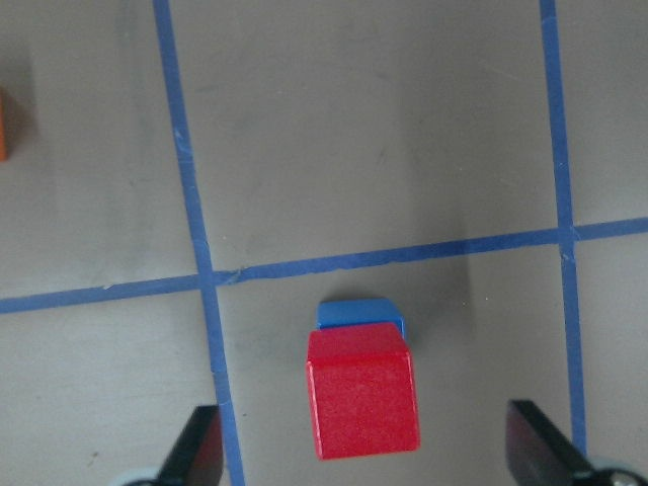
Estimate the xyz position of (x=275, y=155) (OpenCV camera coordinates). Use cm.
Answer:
(-3.4, -5.4, 29.8)

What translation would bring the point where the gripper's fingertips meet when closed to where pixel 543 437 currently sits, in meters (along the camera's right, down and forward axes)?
(0.044, -0.009, -0.039)

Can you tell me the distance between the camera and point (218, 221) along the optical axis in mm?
302

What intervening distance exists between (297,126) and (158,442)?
23.3 cm

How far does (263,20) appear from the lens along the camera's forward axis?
0.289m

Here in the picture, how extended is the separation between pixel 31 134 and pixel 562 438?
12.82 inches

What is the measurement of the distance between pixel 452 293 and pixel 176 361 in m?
0.189

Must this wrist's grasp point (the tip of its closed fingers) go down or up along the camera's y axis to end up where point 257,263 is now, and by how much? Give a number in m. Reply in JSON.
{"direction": "up", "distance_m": 0.044}

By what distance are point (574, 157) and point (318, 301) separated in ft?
0.622

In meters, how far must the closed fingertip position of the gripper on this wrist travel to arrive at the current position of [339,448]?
0.068

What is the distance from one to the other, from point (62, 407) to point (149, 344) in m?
0.075

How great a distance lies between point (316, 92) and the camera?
0.965 ft

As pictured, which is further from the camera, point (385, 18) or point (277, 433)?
point (277, 433)

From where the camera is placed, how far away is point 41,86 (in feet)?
0.956

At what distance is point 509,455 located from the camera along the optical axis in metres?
0.143

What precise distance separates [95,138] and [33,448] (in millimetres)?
215

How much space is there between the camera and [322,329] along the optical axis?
10.26 inches

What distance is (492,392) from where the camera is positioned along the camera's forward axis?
1.041ft

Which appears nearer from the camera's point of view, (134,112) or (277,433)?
(134,112)

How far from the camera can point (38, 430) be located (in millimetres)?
316

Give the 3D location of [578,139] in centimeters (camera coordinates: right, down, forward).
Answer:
(15.9, -6.4, 29.9)

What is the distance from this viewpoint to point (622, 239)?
30.7cm

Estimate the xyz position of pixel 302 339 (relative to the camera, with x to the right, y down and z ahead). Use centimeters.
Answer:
(-1.9, 6.7, 31.2)

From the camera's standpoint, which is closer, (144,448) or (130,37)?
(130,37)

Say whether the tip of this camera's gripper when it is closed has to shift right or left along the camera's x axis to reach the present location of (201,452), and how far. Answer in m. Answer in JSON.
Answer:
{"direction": "left", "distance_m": 0.044}
